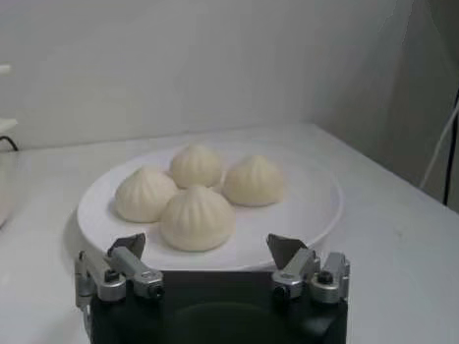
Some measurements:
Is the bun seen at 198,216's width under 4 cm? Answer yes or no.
no
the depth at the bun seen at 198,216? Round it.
12 in
